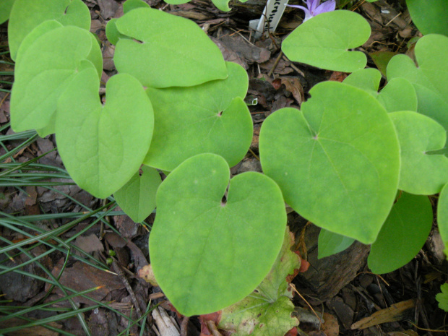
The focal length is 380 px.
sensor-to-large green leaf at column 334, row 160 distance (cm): 20.7
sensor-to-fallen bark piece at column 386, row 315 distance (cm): 31.7
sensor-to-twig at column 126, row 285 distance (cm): 31.9
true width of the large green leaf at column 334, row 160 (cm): 8.3
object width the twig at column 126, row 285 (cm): 0.5
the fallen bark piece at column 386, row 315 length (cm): 5.7
